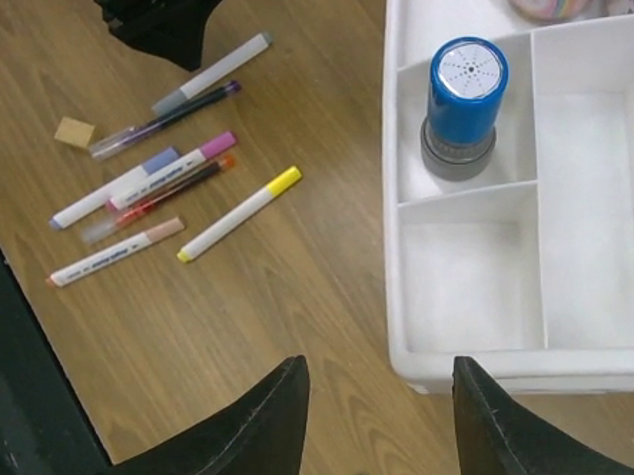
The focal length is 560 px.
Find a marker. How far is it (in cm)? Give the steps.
Pixel: (291, 176)
Edge pixels: (179, 259), (298, 170)
Size in pixels = sqrt((298 - 179)**2 + (259 - 170)**2) = 149 px
Real size ~ 12.3 cm
Depth = focal length * real size / size in pixels = 560 * 12.3 / 149 = 46.2 cm
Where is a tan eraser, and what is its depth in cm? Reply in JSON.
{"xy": [75, 133], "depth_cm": 48.5}
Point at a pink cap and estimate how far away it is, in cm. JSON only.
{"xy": [221, 142], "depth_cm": 47.8}
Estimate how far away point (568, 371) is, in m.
0.18
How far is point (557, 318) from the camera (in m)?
0.24
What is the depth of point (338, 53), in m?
0.50
